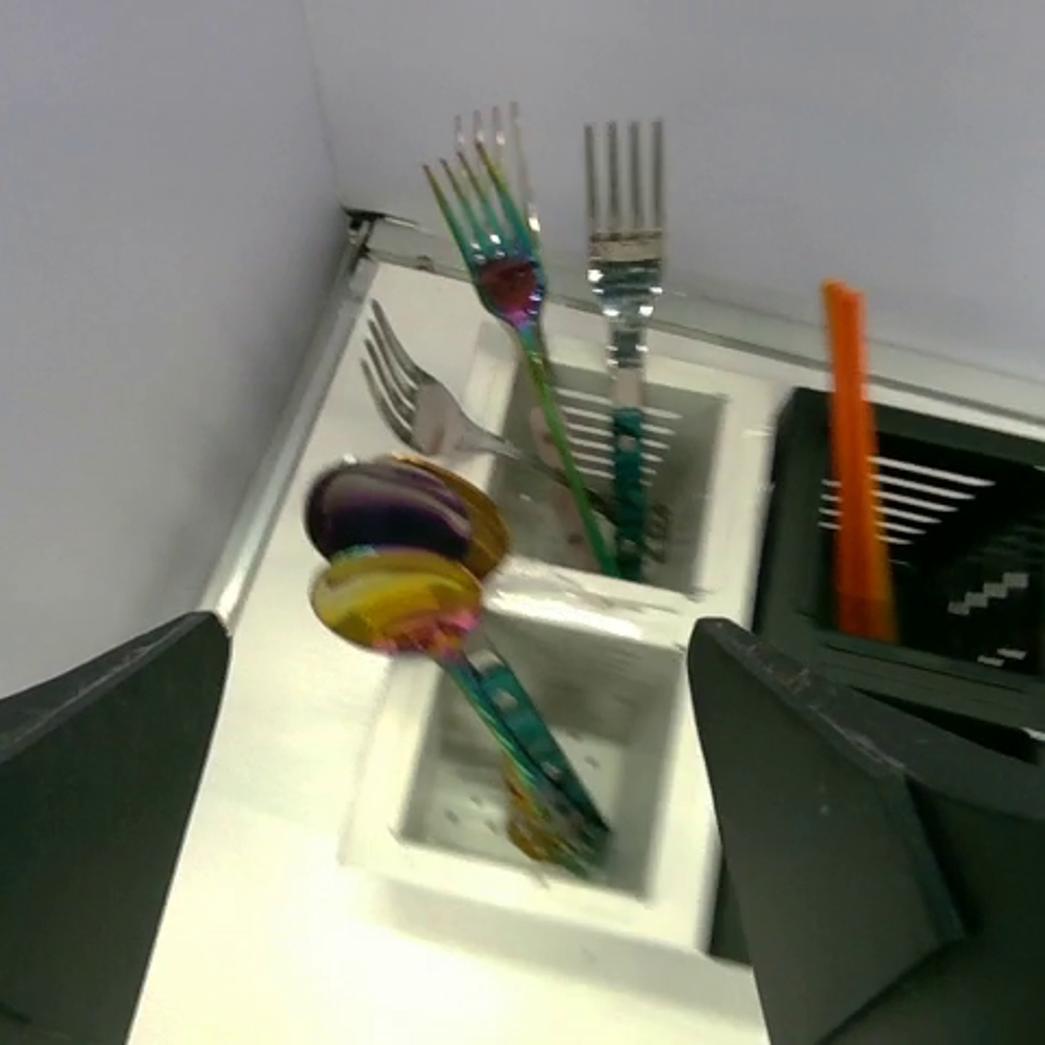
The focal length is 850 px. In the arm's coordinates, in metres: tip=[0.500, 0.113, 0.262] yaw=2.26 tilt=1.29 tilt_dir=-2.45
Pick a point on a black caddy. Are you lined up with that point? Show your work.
Black caddy: pixel (784, 547)
Spot straight below the gripper: (471, 791)
Offset right in the image ≈ 0.101 m
Offset up in the image ≈ 0.062 m
Image right, in the arm's axes = (cos(yaw), sin(yaw)) = (cos(2.26), sin(2.26)) = (-0.636, 0.772)
Image up, in the arm's axes = (-sin(yaw), cos(yaw)) = (-0.772, -0.636)
Move = offset right × image right + offset up × image up = 0.101 × (-0.636, 0.772) + 0.062 × (-0.772, -0.636) = (-0.112, 0.039) m
New position = tip + move = (0.500, 0.113) + (-0.112, 0.039) = (0.388, 0.152) m
Length of the move = √((-0.112)² + 0.039²) = 0.119 m
Lined up (within 0.02 m)? 0.119 ≥ 0.02, so no
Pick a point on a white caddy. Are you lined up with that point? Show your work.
White caddy: pixel (427, 752)
Spot straight below the gripper: (471, 791)
Offset right in the image ≈ -0.012 m
Offset up in the image ≈ -0.002 m
Image right, in the arm's axes = (cos(yaw), sin(yaw)) = (cos(2.26), sin(2.26)) = (-0.636, 0.772)
Image up, in the arm's axes = (-sin(yaw), cos(yaw)) = (-0.772, -0.636)
Move = offset right × image right + offset up × image up = -0.012 × (-0.636, 0.772) + (-0.002) × (-0.772, -0.636) = (0.009, -0.008) m
New position = tip + move = (0.500, 0.113) + (0.009, -0.008) = (0.509, 0.105) m
Length of the move = √(0.009² + (-0.008)²) = 0.012 m
Lined up (within 0.02 m)? 0.012 < 0.02, so yes
